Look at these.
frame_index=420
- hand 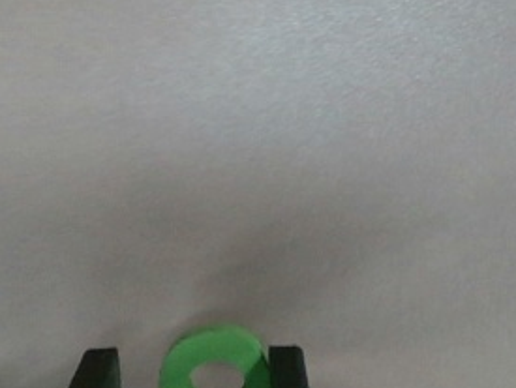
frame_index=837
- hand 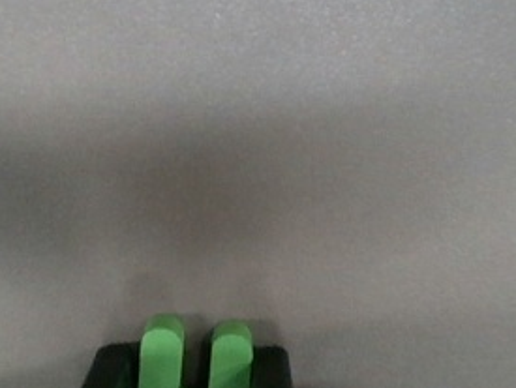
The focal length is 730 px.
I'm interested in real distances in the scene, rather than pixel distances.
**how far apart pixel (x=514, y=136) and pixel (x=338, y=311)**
0.052 m

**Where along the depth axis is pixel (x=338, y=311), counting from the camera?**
0.159 m

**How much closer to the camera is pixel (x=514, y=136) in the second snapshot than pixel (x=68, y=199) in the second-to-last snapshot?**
0.028 m

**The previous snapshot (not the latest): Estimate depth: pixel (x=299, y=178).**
0.180 m

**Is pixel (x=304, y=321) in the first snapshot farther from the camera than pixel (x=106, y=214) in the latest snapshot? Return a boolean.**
true

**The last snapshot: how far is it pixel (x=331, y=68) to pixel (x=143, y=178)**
0.045 m

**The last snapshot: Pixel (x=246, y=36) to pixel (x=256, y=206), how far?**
0.036 m

